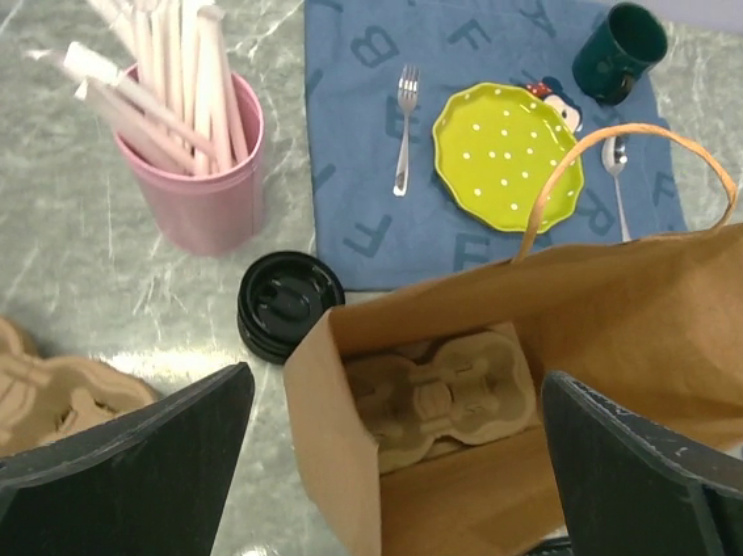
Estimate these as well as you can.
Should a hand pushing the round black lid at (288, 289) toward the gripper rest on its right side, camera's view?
no
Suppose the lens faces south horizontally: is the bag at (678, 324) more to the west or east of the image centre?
west
